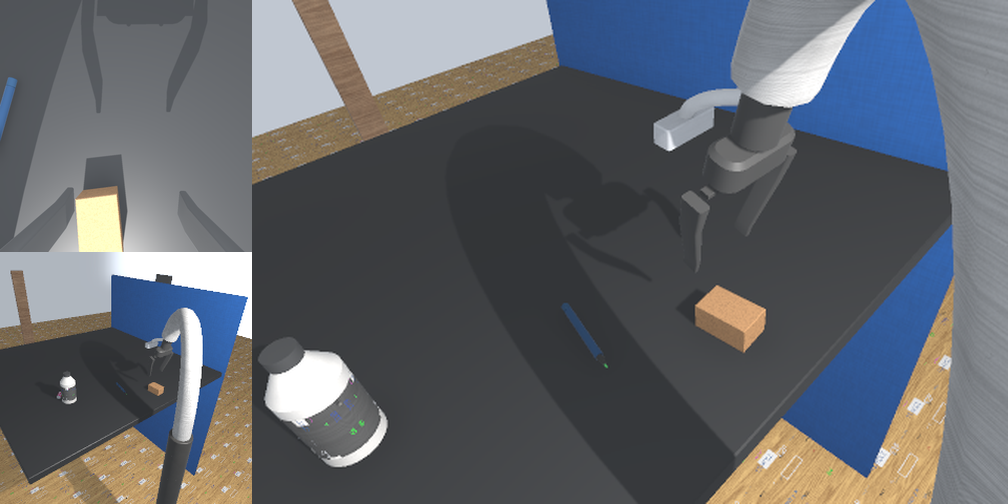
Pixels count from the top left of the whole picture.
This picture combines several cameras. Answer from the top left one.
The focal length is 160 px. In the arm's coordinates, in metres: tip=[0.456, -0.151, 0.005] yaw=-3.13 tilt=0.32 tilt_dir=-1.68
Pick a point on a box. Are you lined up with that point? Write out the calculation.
Box: at (99, 220)
Where the gripper would land: (123, 179)
Error right in the image: about -0.024 m
Error up in the image: about -0.034 m
Image right, in the arm's axes = (cos(yaw), sin(yaw)) = (cos(-3.13), sin(-3.13)) = (-1.000, -0.012)
Image up, in the arm's axes = (-sin(yaw), cos(yaw)) = (0.012, -1.000)
Move = error right * image right + error up * image up = -0.024 * (-1.000, -0.012) + (-0.034) * (0.012, -1.000) = (0.024, 0.034) m
Target = tip + move = (0.456, -0.151) + (0.024, 0.034) = (0.480, -0.117) m
Length of the move = sqrt(0.024^2 + 0.034^2) = 0.042 m
Lined up (within 0.02 m)? 0.042 >= 0.02, so no
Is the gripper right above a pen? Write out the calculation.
Pen: at (7, 102)
Where the gripper would land: (123, 179)
Error right in the image: about -0.147 m
Error up in the image: about 0.090 m
Image right, in the arm's axes = (cos(yaw), sin(yaw)) = (cos(-3.13), sin(-3.13)) = (-1.000, -0.012)
Image up, in the arm's axes = (-sin(yaw), cos(yaw)) = (0.012, -1.000)
Move = error right * image right + error up * image up = -0.147 * (-1.000, -0.012) + 0.090 * (0.012, -1.000) = (0.148, -0.088) m
Target = tip + move = (0.456, -0.151) + (0.148, -0.088) = (0.604, -0.239) m
Length of the move = sqrt(0.148^2 + (-0.088)^2) = 0.172 m
Lined up (within 0.02 m)? 0.172 >= 0.02, so no
